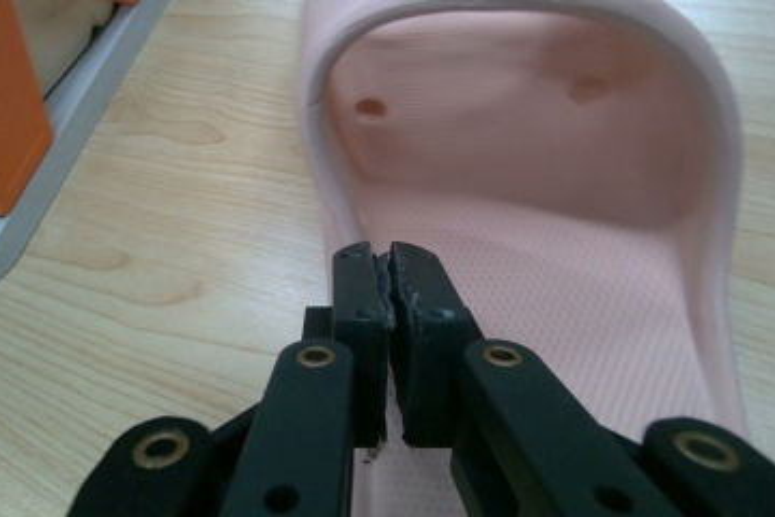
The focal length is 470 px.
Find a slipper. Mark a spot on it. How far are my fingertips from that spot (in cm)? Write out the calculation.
Where the fingertips would meet: pixel (380, 285), depth ≈ 11.2 cm
Slipper: pixel (519, 126), depth ≈ 15.4 cm
Ahead = object depth - fingertip depth = 15.4 - 11.2 = 4.2 cm
Right of the fingertips ≈ 4.9 cm
Down from the fingertips ≈ -5.0 cm
Total distance = √(ahead² + right² + down²) = √(4.2² + 4.9² + (-5.0)²) = 8.2 cm
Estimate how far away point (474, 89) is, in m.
0.16
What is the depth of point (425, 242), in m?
0.15
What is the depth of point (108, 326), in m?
0.16
